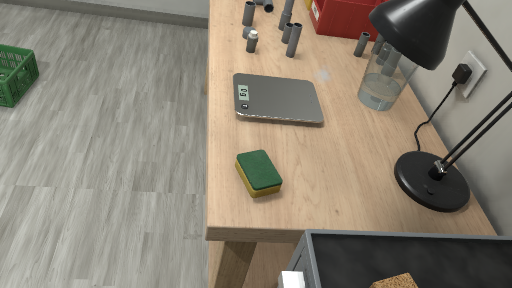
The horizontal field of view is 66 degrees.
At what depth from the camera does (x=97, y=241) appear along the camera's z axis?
156.8 cm

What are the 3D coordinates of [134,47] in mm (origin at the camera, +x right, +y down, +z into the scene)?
(-796, -632, 2578)

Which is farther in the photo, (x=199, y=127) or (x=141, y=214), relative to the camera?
(x=199, y=127)

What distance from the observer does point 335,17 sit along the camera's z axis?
1260 millimetres

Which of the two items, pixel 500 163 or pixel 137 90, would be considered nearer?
pixel 500 163

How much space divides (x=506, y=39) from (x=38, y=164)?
5.954 ft

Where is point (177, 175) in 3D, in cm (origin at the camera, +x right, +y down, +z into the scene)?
(-37.5, 15.0, 188.0)

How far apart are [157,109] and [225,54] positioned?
116.8 cm

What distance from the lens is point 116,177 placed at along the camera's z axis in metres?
1.807

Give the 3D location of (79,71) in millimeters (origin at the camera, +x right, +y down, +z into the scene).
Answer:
(-1032, -424, 2301)

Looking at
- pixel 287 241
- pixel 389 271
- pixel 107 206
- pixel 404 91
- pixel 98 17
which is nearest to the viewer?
pixel 389 271

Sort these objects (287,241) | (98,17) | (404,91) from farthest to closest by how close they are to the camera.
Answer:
(98,17) → (404,91) → (287,241)

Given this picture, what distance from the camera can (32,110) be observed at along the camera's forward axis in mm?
2012

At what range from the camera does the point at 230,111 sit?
3.089 ft

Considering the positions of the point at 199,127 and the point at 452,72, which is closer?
the point at 452,72

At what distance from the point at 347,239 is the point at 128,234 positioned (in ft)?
4.006

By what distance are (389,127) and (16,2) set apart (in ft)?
8.972

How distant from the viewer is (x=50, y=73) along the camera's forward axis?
2.242 meters

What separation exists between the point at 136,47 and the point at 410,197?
2196 mm

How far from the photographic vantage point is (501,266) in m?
0.631

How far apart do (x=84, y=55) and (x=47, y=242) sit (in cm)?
130.9

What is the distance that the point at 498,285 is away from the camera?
1.982ft

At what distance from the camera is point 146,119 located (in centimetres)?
211.5
